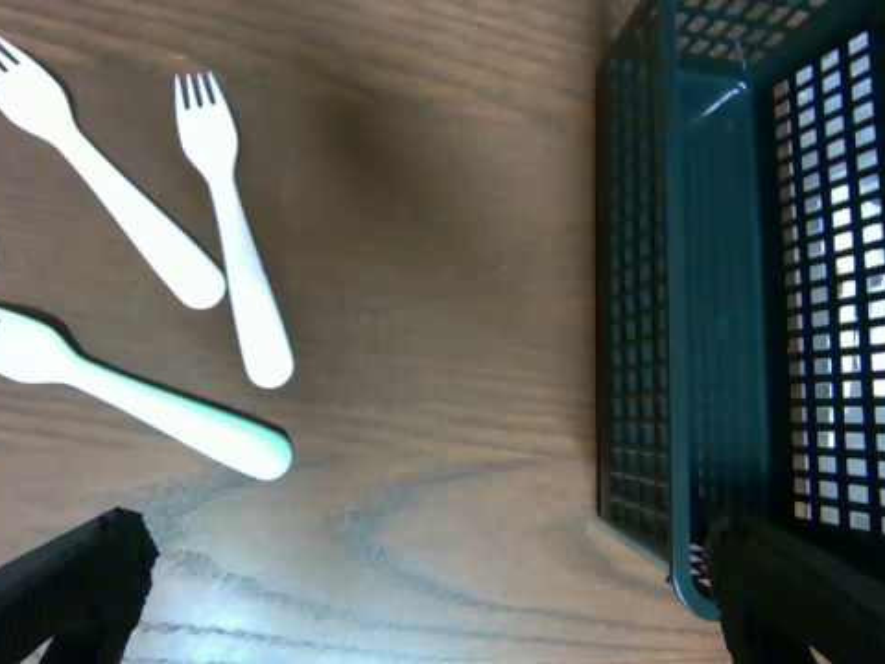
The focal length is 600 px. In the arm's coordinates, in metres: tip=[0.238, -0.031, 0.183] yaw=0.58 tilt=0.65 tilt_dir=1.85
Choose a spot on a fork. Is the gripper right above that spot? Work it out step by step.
Fork: pixel (10, 342)
Spot straight below the gripper: (330, 468)
Offset right in the picture ≈ -0.138 m
Offset up in the picture ≈ 0.054 m
Picture right, in the arm's axes = (cos(yaw), sin(yaw)) = (cos(0.58), sin(0.58)) = (0.836, 0.548)
Picture up, in the arm's axes = (-sin(yaw), cos(yaw)) = (-0.548, 0.836)
Move = offset right × picture right + offset up × picture up = -0.138 × (0.836, 0.548) + 0.054 × (-0.548, 0.836) = (-0.145, -0.030) m
Goal = tip + move = (0.238, -0.031) + (-0.145, -0.030) = (0.093, -0.061) m
Length of the move = √((-0.145)² + (-0.030)²) = 0.148 m
Lined up (within 0.02 m)? 0.148 ≥ 0.02, so no
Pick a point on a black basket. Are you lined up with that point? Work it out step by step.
Black basket: pixel (769, 412)
Spot straight below the gripper: (330, 468)
Offset right in the picture ≈ 0.236 m
Offset up in the picture ≈ 0.030 m
Picture right, in the arm's axes = (cos(yaw), sin(yaw)) = (cos(0.58), sin(0.58)) = (0.836, 0.548)
Picture up, in the arm's axes = (-sin(yaw), cos(yaw)) = (-0.548, 0.836)
Move = offset right × picture right + offset up × picture up = 0.236 × (0.836, 0.548) + 0.030 × (-0.548, 0.836) = (0.181, 0.154) m
Goal = tip + move = (0.238, -0.031) + (0.181, 0.154) = (0.419, 0.123) m
Length of the move = √(0.181² + 0.154²) = 0.238 m
Lined up (within 0.02 m)? 0.238 ≥ 0.02, so no
